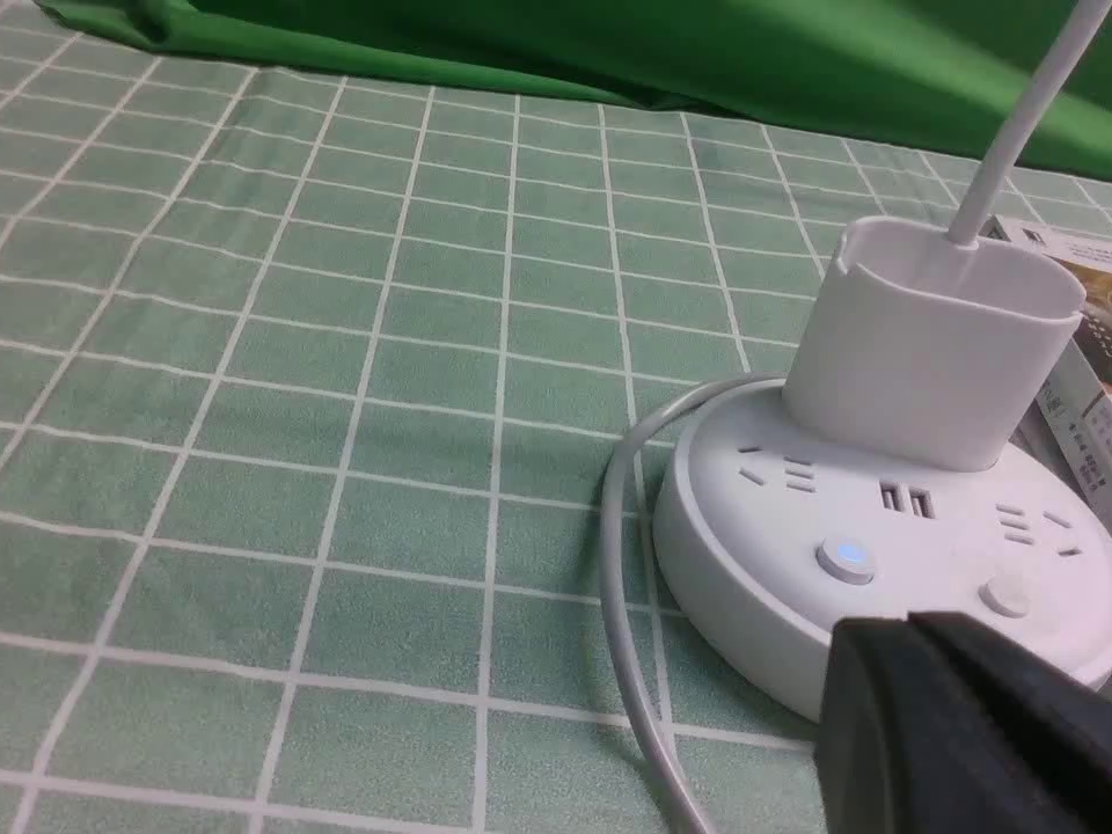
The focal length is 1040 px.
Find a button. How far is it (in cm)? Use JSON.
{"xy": [846, 557], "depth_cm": 28.3}
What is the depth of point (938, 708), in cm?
9.6
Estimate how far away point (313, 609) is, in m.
0.29
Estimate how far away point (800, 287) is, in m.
0.48
